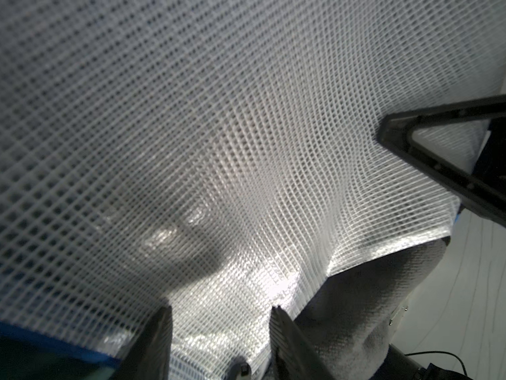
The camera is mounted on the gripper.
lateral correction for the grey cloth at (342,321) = right
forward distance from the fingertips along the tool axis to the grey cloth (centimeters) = 3.4
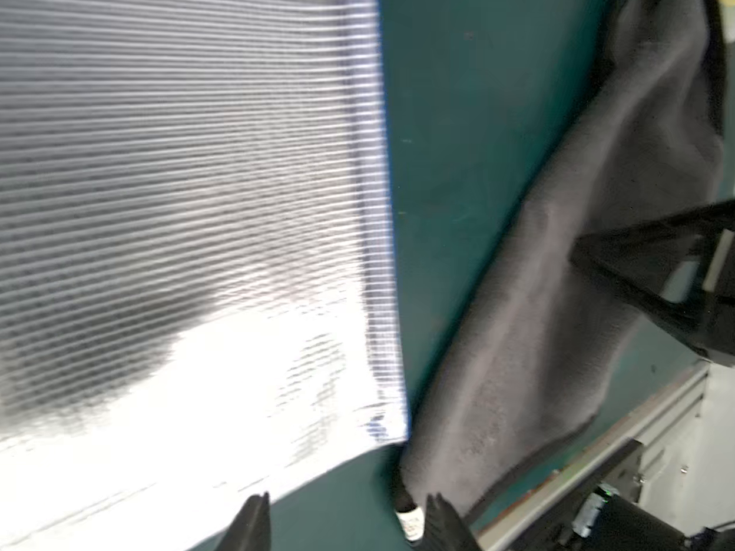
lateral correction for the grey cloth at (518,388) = right
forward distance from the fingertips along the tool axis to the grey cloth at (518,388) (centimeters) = 12.2
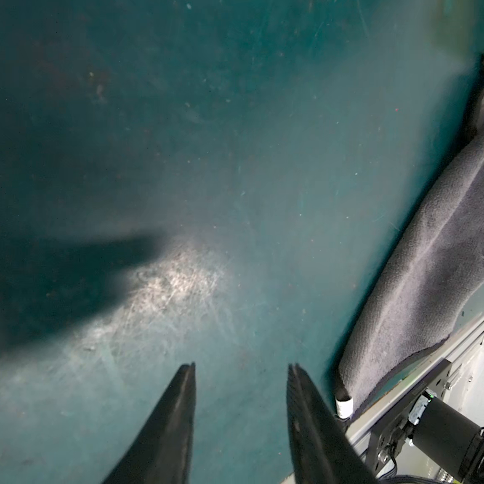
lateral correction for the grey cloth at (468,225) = right
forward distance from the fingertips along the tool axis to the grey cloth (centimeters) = 17.1
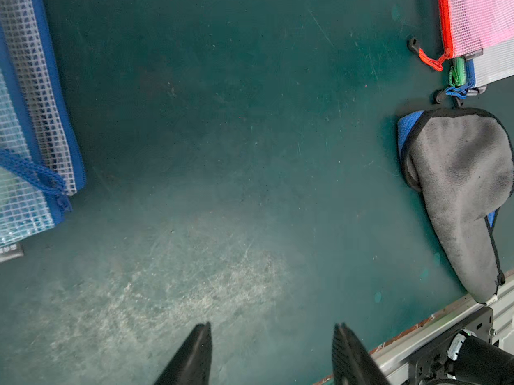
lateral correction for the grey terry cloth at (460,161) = right
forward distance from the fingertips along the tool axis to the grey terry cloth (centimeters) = 23.0
